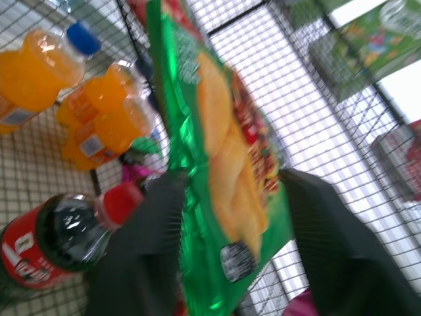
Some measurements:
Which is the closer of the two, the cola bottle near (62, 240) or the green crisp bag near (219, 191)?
The green crisp bag.

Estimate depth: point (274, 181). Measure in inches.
~6.8 in.

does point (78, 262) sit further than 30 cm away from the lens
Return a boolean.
False

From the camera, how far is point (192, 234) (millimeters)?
~98 mm.

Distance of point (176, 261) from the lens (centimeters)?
~7.3 cm.

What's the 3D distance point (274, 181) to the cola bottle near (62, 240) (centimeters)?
~14.9 cm.

